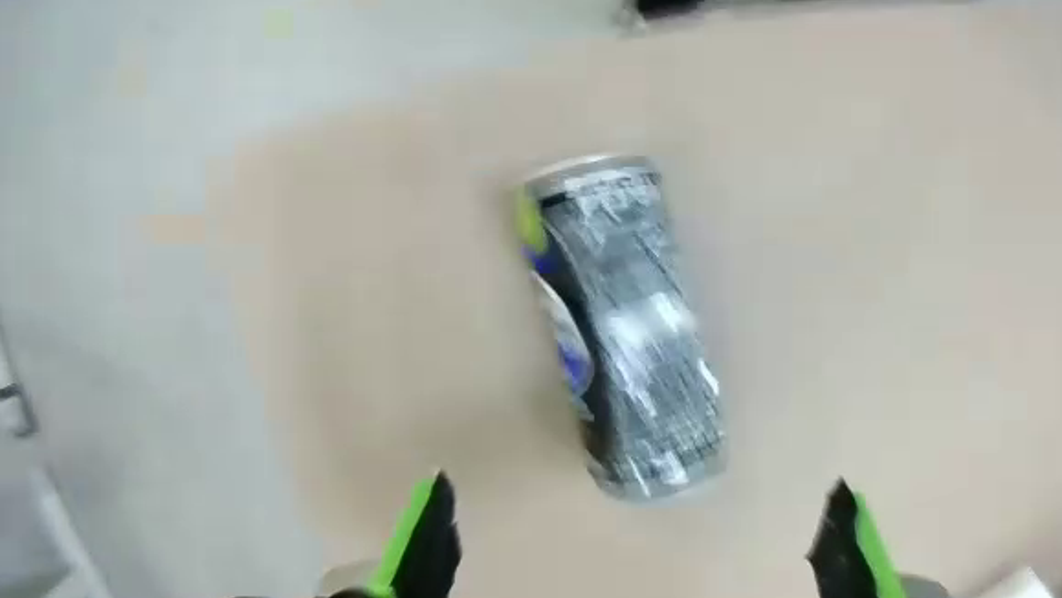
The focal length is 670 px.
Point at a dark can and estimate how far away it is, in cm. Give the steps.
Pixel: (620, 323)
Edges: (577, 160), (672, 494)
Apparent span = sqrt((672 - 577)**2 + (494 - 160)**2) = 347 px
True span ~ 11.8 cm
Depth = focal length * true span / apparent span = 670 * 11.8 / 347 = 22.8 cm
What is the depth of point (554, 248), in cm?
21.7
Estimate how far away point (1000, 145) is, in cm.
28.9
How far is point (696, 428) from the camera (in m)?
0.231
